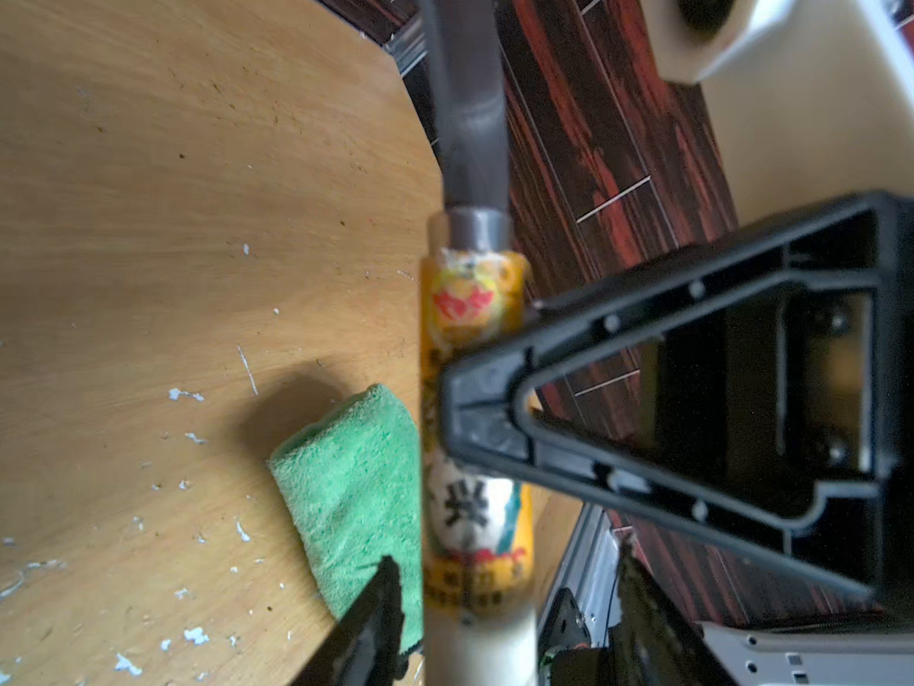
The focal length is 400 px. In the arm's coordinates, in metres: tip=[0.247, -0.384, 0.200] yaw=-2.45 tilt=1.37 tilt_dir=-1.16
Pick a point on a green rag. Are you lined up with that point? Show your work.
Green rag: at (346, 468)
Spot straight below the gripper: (504, 578)
Offset right in the picture ≈ 0.030 m (measured in the arm's xy plane; from this camera angle, the point appears left of the landing spot)
Offset up in the picture ≈ 0.082 m
Picture right, in the arm's axes = (cos(yaw), sin(yaw)) = (cos(-2.45), sin(-2.45)) = (-0.770, -0.638)
Picture up, in the arm's axes = (-sin(yaw), cos(yaw)) = (0.638, -0.770)
Move = offset right * picture right + offset up * picture up = 0.030 * (-0.770, -0.638) + 0.082 * (0.638, -0.770) = (0.029, -0.082) m
Target = tip + move = (0.247, -0.384) + (0.029, -0.082) = (0.276, -0.466) m
Distance to move = sqrt(0.029^2 + (-0.082)^2) = 0.087 m
Lined up (within 0.02 m)? 0.087 >= 0.02, so no
